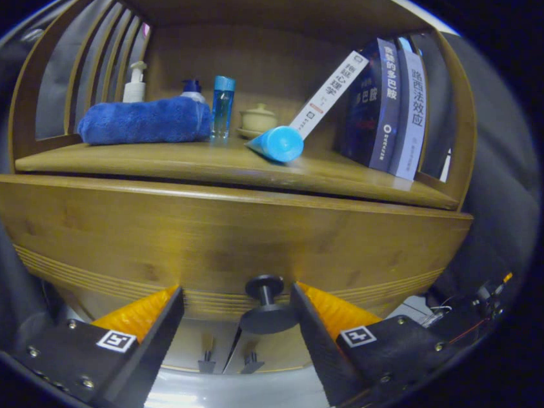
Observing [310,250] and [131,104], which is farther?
[131,104]

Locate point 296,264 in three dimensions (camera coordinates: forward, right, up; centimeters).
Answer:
(14.3, 1.8, -4.8)

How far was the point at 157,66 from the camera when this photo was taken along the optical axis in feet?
1.111

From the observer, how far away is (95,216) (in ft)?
0.334

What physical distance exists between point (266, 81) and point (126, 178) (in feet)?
1.398

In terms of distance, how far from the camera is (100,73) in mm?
186

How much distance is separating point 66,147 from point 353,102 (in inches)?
19.16

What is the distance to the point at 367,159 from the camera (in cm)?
29.1

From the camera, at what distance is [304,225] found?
131 mm

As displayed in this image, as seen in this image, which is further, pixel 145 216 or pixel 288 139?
pixel 288 139

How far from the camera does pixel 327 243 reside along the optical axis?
0.141 m

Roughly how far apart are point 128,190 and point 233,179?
69 mm

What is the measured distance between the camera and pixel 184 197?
11.0 cm

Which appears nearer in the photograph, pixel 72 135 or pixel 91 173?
pixel 91 173

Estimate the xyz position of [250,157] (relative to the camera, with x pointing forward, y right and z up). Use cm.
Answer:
(18.1, -1.8, 4.7)

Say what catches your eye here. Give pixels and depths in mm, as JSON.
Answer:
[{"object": "countertop", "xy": [181, 161], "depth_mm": 134}, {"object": "lidded cup", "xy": [258, 119], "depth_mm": 354}, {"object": "wooden drawer", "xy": [219, 238], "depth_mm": 124}, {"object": "folded blue towel", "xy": [145, 122], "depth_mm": 195}, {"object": "dark drawer knob", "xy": [264, 290], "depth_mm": 135}, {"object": "blue tumbler", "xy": [223, 106], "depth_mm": 356}]

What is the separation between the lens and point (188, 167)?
0.132m

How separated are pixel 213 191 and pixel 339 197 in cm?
9.5
